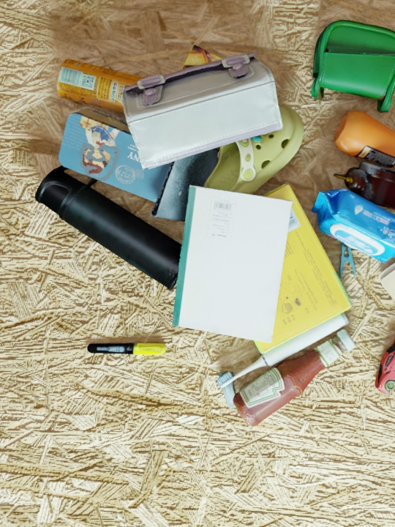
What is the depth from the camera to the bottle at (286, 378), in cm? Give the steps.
Opposite edges: (239, 413), (350, 336)
Physical size parallel to the image plane ≈ 20.9 cm
Apparent size = sqrt((350 - 239)^2 + (413 - 336)^2) = 135 px
Focal length ≈ 670 px
Distance from the camera = focal length * physical size / apparent size = 670 * 20.9 / 135 = 103.7 cm
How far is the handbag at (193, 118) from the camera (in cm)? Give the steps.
Opposite edges: (129, 128), (276, 85)
Physical size parallel to the image plane ≈ 20.8 cm
Apparent size = sqrt((276 - 129)^2 + (128 - 85)^2) = 153 px
Distance from the camera = focal length * physical size / apparent size = 670 * 20.8 / 153 = 91.1 cm
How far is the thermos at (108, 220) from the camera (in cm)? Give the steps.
Opposite edges: (44, 177), (178, 270)
Physical size parallel to the image plane ≈ 24.5 cm
Apparent size = sqrt((178 - 44)^2 + (270 - 177)^2) = 163 px
Distance from the camera = focal length * physical size / apparent size = 670 * 24.5 / 163 = 100.7 cm
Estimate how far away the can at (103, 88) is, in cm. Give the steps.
Opposite edges: (60, 65), (135, 83)
Physical size parallel to the image plane ≈ 11.4 cm
Apparent size = sqrt((135 - 60)^2 + (83 - 65)^2) = 77 px
Distance from the camera = focal length * physical size / apparent size = 670 * 11.4 / 77 = 99.2 cm
